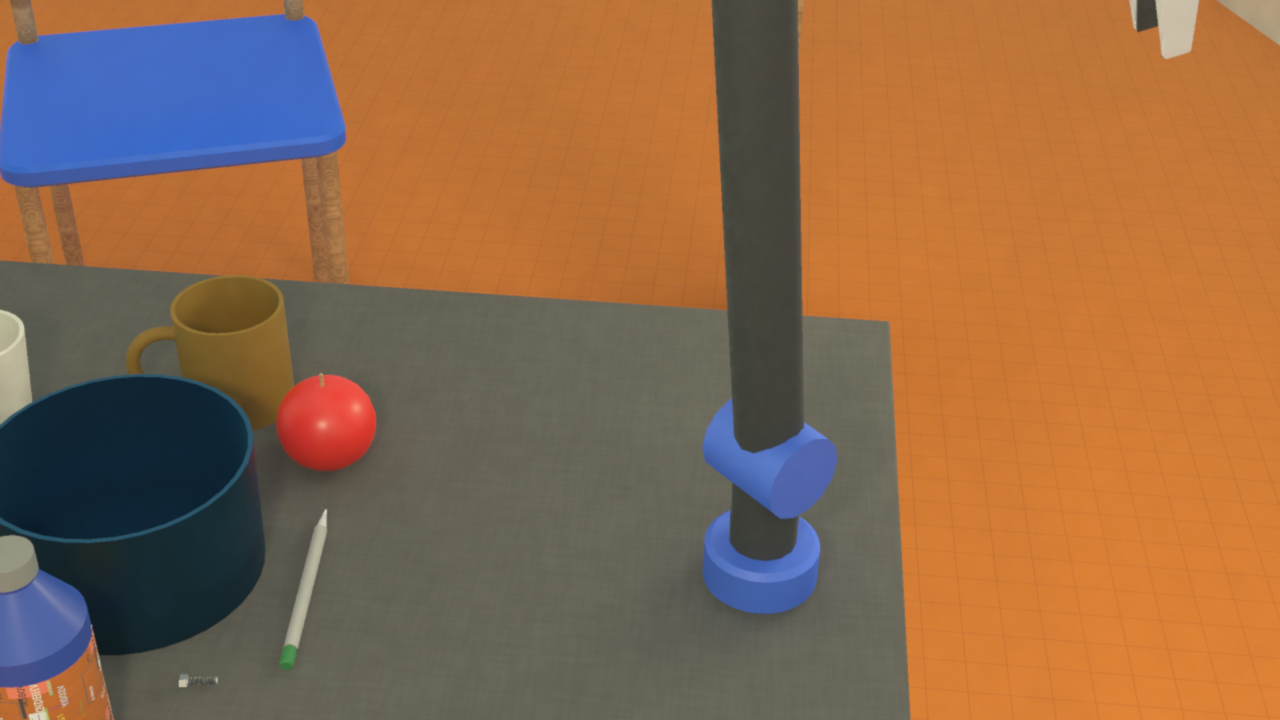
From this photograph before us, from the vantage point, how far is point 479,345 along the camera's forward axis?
1305 mm

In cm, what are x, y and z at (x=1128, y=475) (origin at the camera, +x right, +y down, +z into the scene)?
(69.5, 16.4, 234.3)

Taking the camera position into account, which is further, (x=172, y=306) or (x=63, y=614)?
(x=172, y=306)

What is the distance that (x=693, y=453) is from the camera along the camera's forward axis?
3.929 feet

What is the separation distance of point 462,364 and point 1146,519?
130.6 cm

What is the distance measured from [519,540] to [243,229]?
186.9 cm

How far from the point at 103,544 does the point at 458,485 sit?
271 millimetres

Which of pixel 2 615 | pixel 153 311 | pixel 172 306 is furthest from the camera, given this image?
pixel 153 311

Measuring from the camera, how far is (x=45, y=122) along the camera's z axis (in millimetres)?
2170

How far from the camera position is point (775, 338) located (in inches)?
37.16

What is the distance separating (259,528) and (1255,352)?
1.962 meters

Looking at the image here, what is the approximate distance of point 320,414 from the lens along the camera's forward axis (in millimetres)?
1133

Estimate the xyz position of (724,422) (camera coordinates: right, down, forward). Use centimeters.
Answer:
(5.2, 3.9, 102.2)

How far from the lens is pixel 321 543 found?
43.27 inches

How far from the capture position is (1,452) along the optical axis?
1055 millimetres

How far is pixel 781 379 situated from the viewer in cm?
96.4
